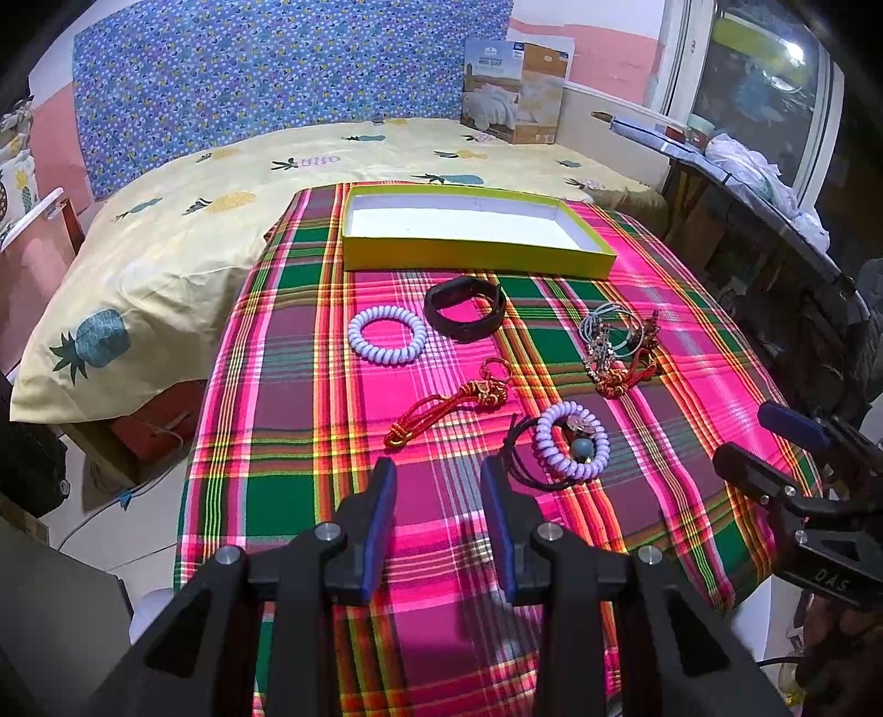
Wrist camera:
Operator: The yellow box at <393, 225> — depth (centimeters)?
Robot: Approx. 34.8 centimeters
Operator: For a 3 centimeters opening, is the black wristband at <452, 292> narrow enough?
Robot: No
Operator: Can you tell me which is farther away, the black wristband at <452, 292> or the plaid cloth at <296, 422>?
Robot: The black wristband
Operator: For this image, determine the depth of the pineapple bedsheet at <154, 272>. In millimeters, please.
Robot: Approx. 373 millimeters
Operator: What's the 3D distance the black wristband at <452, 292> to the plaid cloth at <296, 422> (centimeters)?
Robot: Approx. 15.2 centimeters
